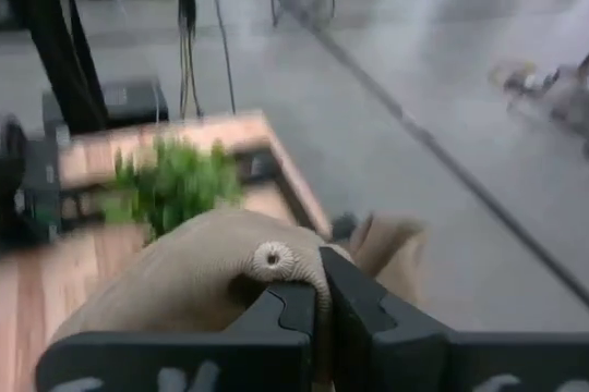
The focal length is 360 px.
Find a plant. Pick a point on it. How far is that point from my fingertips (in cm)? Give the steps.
Where the fingertips would meet: at (316, 258), depth ≈ 10.9 cm
Plant: at (175, 181), depth ≈ 36.9 cm
Ahead = object depth − fingertip depth = 36.9 − 10.9 = 26.0 cm
Right of the fingertips ≈ -12.2 cm
Down from the fingertips ≈ -3.6 cm
Distance = √(ahead² + right² + down²) = √(26.0² + (-12.2)² + (-3.6)²) = 28.9 cm
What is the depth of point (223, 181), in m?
0.381
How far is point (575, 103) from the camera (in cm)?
255.7
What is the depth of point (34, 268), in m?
0.430
